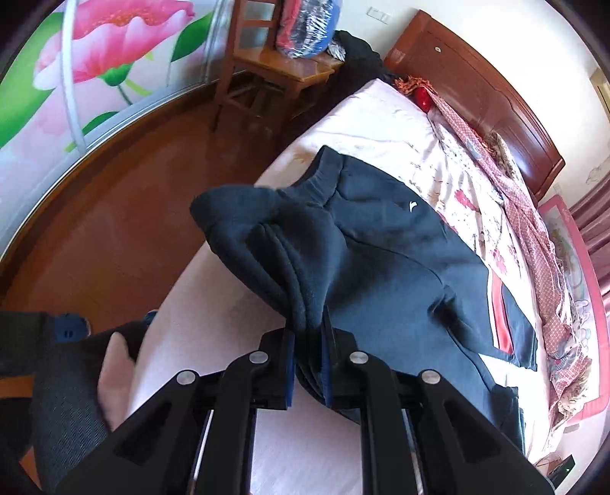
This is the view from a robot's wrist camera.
**depth of point 300,331
Roughly is fine.**
0.11 m

**What's the z-distance of point 178,162 from the camera? Roughly is fine.**
0.87 m

**Distance from camera: which is greater, point 434,230 or point 308,439?**
Point 434,230

**Farther one, point 223,378 or point 420,99?**
Point 420,99

**depth from camera for point 275,436
Roughly is fine.**
0.17 m

